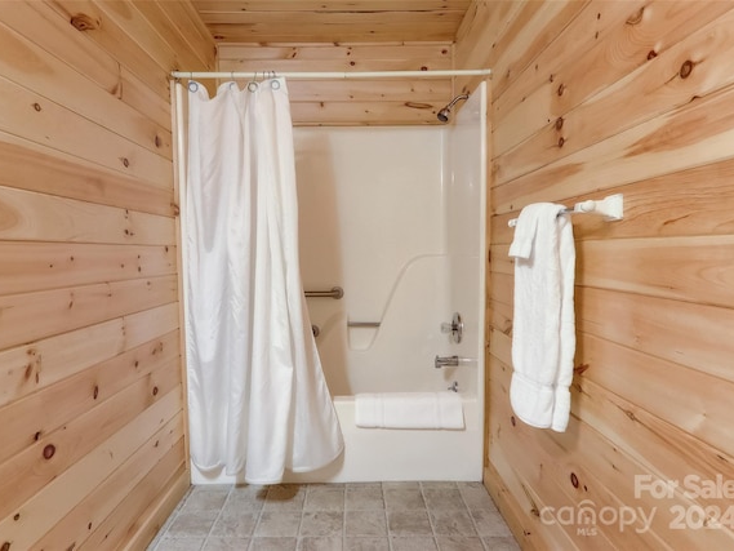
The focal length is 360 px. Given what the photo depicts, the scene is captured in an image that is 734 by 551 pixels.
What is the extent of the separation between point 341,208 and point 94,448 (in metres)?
1.63

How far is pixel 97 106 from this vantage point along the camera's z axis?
1042 millimetres

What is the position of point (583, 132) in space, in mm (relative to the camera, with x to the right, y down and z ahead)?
(560, -371, 964)

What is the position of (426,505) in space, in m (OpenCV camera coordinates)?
(0.24, 0.93, 1.49)

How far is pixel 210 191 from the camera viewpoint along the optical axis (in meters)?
1.43

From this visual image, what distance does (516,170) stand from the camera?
136 cm

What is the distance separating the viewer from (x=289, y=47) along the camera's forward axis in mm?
2129

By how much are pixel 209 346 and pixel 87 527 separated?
0.63m

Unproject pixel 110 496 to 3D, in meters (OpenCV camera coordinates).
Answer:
(-0.78, 0.67, 1.08)

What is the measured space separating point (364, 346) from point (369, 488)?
0.79 m

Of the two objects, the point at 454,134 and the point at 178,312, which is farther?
the point at 454,134

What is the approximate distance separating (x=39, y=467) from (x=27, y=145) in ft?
2.45

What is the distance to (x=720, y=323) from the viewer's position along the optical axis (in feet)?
2.05

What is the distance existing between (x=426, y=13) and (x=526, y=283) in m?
1.66

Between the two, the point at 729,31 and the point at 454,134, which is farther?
the point at 454,134

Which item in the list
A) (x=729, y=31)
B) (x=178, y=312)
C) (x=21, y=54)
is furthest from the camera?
(x=178, y=312)

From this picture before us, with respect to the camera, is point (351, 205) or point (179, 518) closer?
point (179, 518)

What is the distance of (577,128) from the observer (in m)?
0.99

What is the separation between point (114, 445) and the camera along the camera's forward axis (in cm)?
110

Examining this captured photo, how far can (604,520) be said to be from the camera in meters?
0.91

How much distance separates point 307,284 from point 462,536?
1.43 m

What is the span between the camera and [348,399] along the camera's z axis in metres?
1.62

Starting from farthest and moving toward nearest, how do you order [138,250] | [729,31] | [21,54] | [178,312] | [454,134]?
[454,134], [178,312], [138,250], [21,54], [729,31]
